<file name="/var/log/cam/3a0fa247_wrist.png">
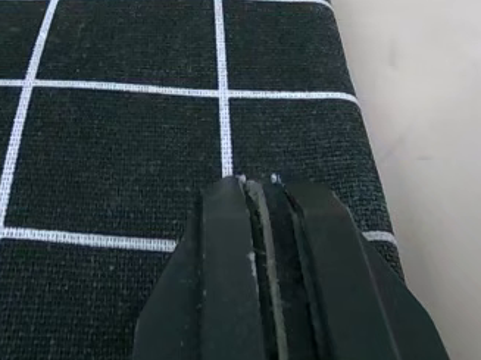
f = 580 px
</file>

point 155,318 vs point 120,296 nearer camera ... Point 155,318
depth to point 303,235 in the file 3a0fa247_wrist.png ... 74 mm
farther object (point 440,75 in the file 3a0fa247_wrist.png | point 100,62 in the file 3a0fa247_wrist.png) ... Point 440,75 in the file 3a0fa247_wrist.png
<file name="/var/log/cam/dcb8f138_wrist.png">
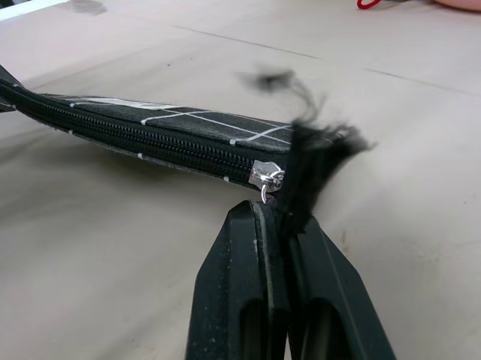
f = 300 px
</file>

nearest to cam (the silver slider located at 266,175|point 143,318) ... The silver slider located at 266,175
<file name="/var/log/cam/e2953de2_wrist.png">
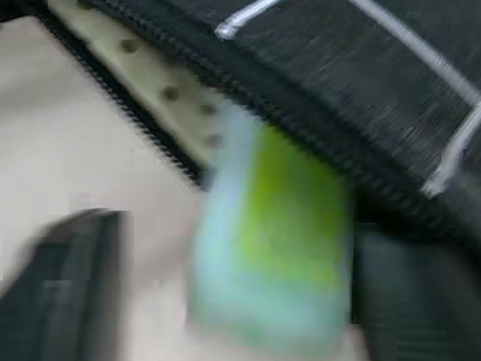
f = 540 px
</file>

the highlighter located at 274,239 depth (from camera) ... 85 mm
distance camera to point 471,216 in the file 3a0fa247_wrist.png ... 123 mm
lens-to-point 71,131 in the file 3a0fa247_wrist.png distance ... 110 mm
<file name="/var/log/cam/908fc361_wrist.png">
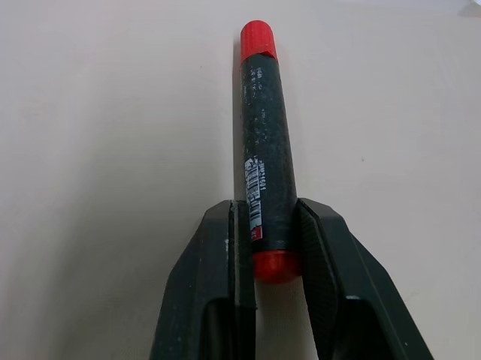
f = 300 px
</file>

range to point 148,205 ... 100 mm
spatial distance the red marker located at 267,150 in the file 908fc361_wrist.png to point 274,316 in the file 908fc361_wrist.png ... 52 mm
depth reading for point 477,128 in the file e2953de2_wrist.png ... 92 mm
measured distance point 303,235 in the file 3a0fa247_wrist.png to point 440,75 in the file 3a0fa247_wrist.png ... 96 mm
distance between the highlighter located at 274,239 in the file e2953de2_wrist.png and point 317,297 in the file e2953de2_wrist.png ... 11 mm
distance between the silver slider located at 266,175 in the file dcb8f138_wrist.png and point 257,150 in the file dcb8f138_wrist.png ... 10 mm
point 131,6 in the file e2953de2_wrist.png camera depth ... 94 mm
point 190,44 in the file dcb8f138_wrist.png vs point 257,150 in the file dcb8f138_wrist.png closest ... Point 257,150 in the file dcb8f138_wrist.png
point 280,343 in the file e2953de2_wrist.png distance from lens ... 83 mm
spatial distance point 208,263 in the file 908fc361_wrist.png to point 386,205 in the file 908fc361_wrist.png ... 78 mm
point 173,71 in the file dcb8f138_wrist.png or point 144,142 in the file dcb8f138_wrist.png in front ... Point 144,142 in the file dcb8f138_wrist.png
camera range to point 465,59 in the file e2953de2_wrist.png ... 102 mm
